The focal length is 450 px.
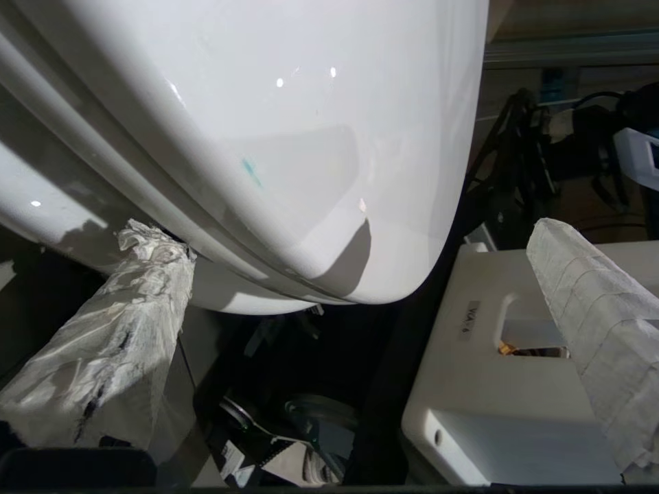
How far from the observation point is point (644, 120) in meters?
0.521

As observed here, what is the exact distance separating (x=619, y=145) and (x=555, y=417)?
402 mm

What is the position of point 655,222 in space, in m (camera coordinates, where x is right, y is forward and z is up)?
(0.406, 0.554, 0.030)

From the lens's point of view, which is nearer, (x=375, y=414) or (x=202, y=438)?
(x=375, y=414)

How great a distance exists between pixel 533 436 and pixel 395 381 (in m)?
0.101

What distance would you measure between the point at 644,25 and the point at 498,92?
14.35 inches

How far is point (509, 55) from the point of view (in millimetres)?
1263

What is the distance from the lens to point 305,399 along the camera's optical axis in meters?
0.428

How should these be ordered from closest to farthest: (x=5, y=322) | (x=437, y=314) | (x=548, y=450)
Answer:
(x=548, y=450), (x=437, y=314), (x=5, y=322)

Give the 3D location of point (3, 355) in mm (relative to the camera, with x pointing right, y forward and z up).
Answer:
(-357, 479, -119)

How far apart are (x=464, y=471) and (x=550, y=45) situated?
48.10 inches

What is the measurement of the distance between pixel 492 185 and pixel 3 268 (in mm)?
545

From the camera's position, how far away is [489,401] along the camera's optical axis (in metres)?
0.298

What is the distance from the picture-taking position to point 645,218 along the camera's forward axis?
552 mm

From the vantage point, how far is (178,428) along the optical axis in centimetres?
38.0

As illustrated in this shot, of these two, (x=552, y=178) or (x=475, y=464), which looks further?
(x=552, y=178)

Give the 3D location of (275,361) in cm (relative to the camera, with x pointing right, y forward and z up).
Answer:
(-5.9, 48.9, -12.6)

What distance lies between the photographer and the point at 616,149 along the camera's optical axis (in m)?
0.537

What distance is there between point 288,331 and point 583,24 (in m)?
1.164

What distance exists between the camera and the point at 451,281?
0.397 m

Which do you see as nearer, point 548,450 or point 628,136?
point 548,450

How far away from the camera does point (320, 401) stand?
1.368 ft

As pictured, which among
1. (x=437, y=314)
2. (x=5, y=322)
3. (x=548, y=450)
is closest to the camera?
(x=548, y=450)
